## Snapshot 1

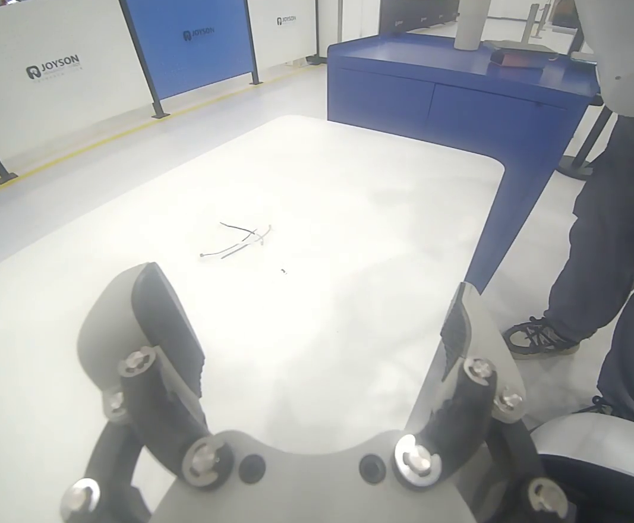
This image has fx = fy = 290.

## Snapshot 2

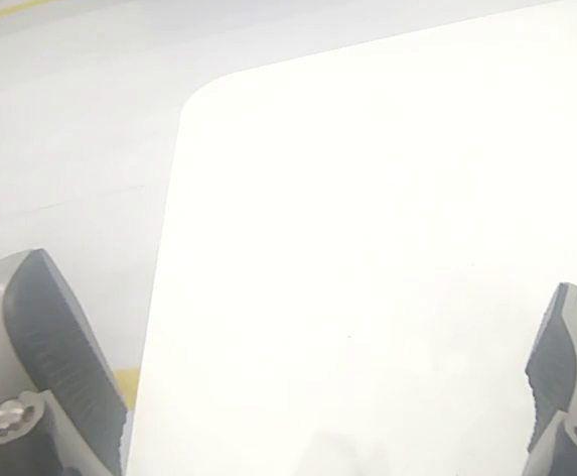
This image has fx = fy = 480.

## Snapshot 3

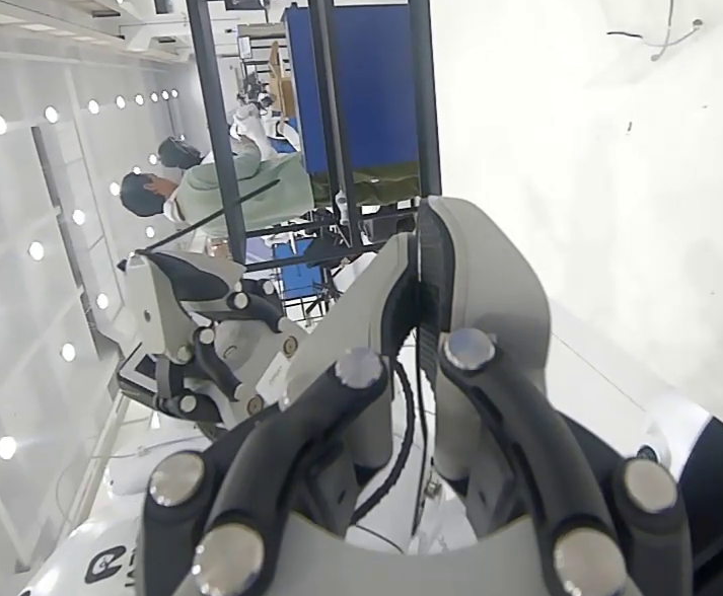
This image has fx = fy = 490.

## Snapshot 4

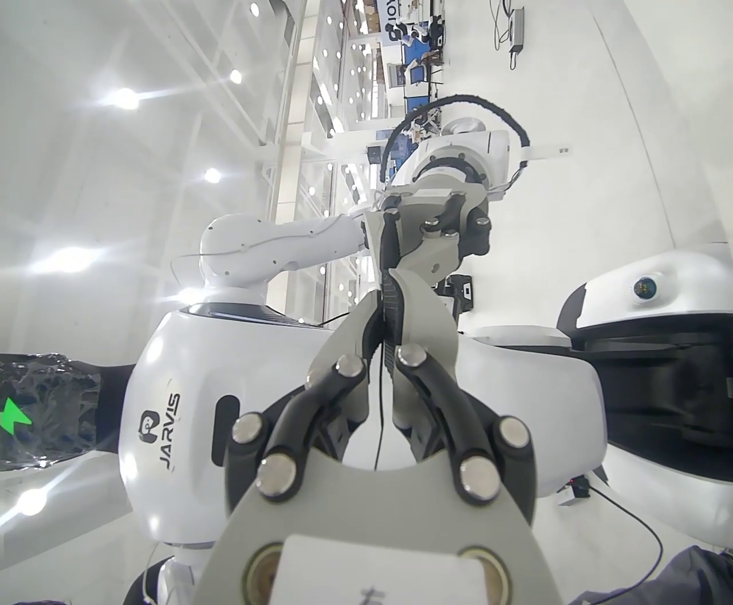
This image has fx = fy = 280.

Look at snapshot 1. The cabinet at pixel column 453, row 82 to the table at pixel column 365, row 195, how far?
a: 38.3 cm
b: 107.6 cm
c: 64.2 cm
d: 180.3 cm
a: 38.3 cm
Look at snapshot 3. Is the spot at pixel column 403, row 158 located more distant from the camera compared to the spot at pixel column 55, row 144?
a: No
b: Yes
a: No
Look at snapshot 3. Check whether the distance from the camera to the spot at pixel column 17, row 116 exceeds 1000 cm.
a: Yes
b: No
b: No
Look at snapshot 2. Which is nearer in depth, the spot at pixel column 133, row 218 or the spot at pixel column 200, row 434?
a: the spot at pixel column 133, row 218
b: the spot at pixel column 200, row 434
b: the spot at pixel column 200, row 434
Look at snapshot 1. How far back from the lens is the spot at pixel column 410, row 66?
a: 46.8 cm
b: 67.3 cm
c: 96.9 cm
b: 67.3 cm
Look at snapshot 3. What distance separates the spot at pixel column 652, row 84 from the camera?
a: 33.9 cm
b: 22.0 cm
a: 33.9 cm
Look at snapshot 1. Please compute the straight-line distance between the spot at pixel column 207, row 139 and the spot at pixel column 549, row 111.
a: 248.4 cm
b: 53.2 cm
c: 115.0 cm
a: 248.4 cm
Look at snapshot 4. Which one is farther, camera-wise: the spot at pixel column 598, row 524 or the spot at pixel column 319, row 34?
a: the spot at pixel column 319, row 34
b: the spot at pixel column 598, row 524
a: the spot at pixel column 319, row 34
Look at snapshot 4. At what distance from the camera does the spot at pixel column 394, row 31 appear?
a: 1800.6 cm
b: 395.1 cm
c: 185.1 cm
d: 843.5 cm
b: 395.1 cm
